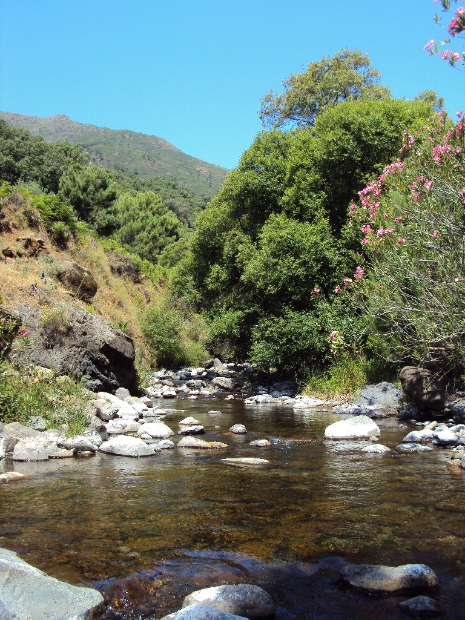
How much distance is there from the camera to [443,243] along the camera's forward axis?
8.06m

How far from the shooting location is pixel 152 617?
3119mm

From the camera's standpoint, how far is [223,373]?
77.5ft

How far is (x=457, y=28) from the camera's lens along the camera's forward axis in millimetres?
4578

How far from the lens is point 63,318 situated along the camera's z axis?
39.3ft

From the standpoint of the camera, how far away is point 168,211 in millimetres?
54000

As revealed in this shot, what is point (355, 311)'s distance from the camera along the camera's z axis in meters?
15.7

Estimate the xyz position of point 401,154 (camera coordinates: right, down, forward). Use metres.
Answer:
(4.95, -4.56, 14.45)

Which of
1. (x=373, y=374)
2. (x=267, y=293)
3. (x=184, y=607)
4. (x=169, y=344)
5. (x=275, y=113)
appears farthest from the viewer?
(x=275, y=113)

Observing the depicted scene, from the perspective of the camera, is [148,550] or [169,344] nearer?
[148,550]

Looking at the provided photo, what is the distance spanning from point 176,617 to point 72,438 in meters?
5.37

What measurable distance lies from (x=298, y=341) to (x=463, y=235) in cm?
896

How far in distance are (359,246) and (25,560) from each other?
14.7m

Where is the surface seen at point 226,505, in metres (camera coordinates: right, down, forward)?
(-0.07, 2.02, 5.10)

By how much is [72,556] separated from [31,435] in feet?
13.9

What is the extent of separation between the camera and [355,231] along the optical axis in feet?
52.9

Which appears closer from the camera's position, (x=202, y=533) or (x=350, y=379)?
(x=202, y=533)

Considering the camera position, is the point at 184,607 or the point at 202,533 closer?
the point at 184,607

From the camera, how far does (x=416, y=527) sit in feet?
14.9

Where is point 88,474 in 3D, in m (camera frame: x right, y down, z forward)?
(-1.83, 2.09, 6.28)

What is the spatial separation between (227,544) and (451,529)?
79.9 inches

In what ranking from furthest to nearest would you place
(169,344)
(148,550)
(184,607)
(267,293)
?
1. (169,344)
2. (267,293)
3. (148,550)
4. (184,607)

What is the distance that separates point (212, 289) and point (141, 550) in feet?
61.9
